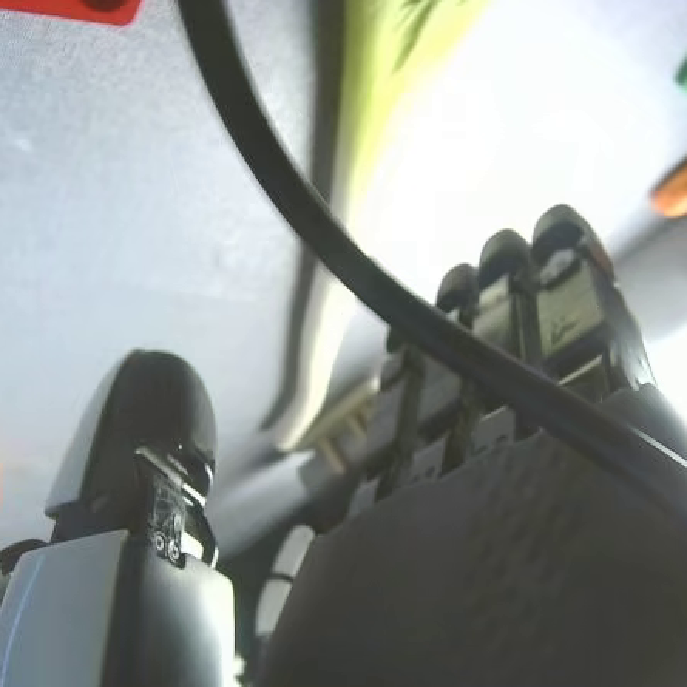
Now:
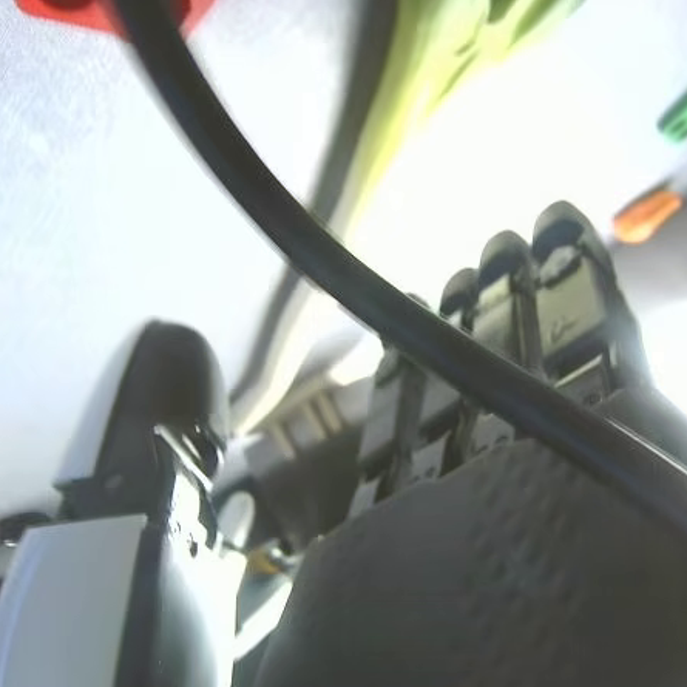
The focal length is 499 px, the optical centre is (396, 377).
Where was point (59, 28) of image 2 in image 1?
[17, 20]
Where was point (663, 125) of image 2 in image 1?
[681, 78]
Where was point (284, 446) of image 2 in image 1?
[335, 462]
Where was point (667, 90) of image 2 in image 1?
[677, 37]
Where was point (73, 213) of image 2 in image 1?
[71, 215]
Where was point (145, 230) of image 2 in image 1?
[146, 230]
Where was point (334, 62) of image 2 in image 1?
[294, 33]
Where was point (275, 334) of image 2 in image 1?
[302, 340]
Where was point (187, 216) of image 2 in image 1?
[183, 213]
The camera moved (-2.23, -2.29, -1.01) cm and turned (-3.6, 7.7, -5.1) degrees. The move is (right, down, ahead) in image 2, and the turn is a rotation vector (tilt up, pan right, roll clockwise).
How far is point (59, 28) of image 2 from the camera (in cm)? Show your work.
In image 1: (17, 20)
Lens distortion: too large to triangulate
Estimated depth ≈ 10.8 cm
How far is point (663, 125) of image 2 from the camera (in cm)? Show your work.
In image 1: (681, 78)
Lens distortion: small
With the camera's turn undone = (681, 78) rotated by (3.6, -7.7, 5.1) degrees = (632, 79)
Disparity in y = 79 - 125 = -46 px
Pixels from centre = 79 - 377 = -298 px
Depth = (focal length * move down - pixels from centre * move ahead) / disparity = (499 * (-2.29) - (-298) * (-1.01)) / (-46) = (-1142.71 - 300.98) / (-46) = -1443.69 / (-46) = 31.4 cm
